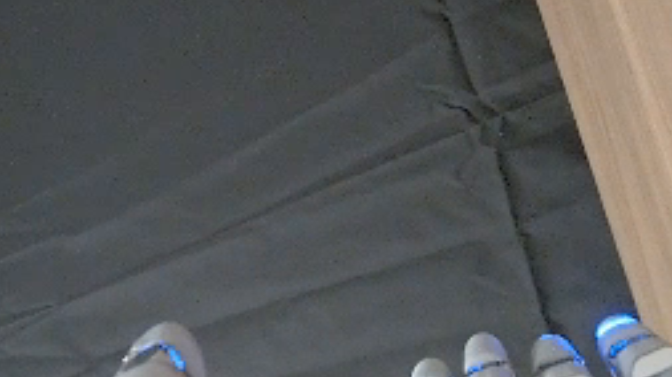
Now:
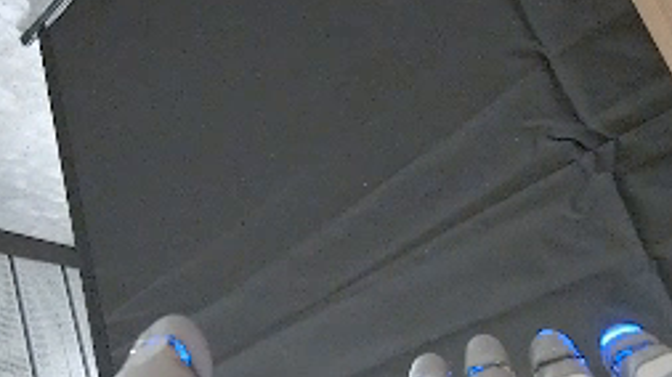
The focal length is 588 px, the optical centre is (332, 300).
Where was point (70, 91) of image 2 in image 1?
out of view
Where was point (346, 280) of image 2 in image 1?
[235, 219]
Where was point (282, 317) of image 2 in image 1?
[167, 249]
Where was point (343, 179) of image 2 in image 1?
[243, 115]
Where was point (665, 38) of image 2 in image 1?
[550, 20]
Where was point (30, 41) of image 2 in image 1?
out of view
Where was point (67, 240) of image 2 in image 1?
out of view
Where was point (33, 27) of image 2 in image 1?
out of view
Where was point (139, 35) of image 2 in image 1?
out of view
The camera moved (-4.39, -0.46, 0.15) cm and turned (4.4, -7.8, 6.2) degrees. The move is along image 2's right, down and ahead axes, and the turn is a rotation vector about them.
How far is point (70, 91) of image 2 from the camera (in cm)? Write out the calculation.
Same point in image 1: out of view, so can't triangulate
Depth ≈ 107.7 cm
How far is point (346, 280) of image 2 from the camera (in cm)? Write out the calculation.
Same point in image 1: (235, 219)
Lens distortion: small
With the camera's turn undone = (235, 219) rotated by (-4.4, 7.8, -6.2) degrees = (311, 272)
Parallax in x = 311 − 346 = -35 px
Pixels from centre = 311 − 332 = -21 px
Depth = (focal length × move right − pixels from centre × move ahead) ÷ parallax = (588 × (-4.39) − (-21) × 0.15) ÷ (-35) = (-2581.32 − (-3.15)) ÷ (-35) = -2578.17 ÷ (-35) = 73.7 cm
